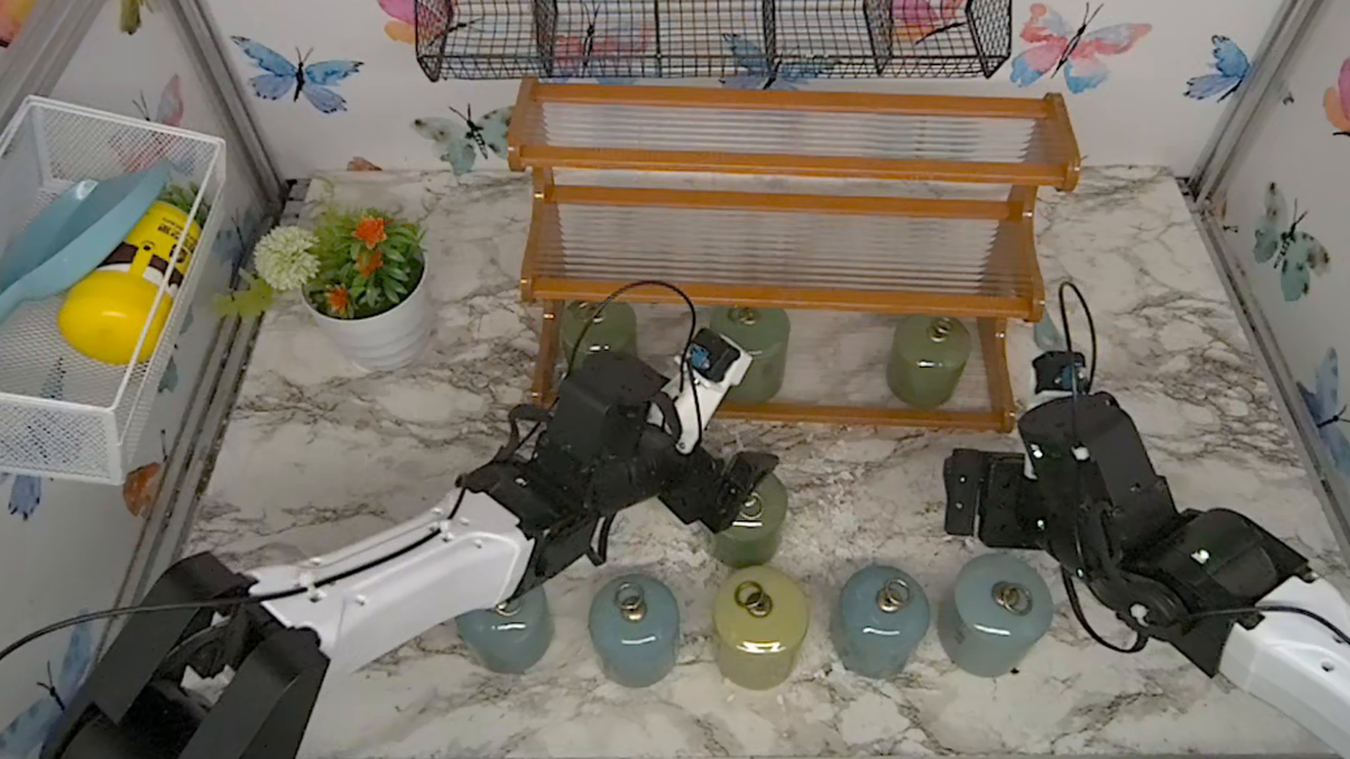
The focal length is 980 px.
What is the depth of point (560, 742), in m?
0.828
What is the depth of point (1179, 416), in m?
1.029
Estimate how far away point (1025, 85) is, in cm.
116.4
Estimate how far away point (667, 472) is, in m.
0.749
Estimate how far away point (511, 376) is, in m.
1.060
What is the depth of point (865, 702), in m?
0.850
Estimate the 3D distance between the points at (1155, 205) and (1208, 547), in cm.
75.9
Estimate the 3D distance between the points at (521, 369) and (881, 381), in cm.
38.7
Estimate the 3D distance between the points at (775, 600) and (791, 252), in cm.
46.3
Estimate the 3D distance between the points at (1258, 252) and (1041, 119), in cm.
46.8
